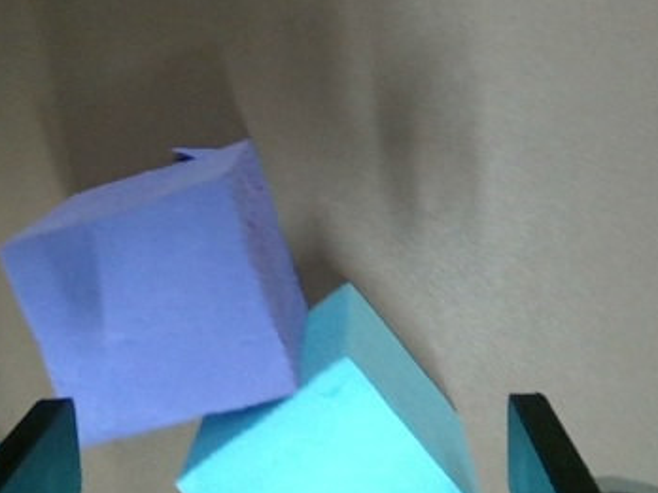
Where is the light blue block at <341, 486> left-right relative to the gripper fingers, and how far?
0.011 m to the right.
The purple block at <155, 286> closer than 0.07 m to the fingertips?
Yep.
Along the line the hand is pointing, how far ahead of the fingertips does the light blue block at <341, 486> lie?
Around 0.027 m.
